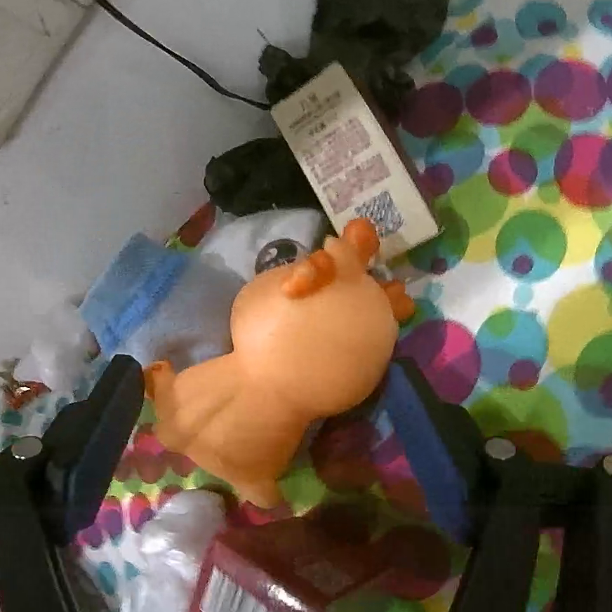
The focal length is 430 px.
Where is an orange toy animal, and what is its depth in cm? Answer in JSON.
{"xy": [312, 324], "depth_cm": 10.3}
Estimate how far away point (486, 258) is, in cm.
12.7
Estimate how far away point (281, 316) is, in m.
0.104
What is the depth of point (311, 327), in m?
0.103
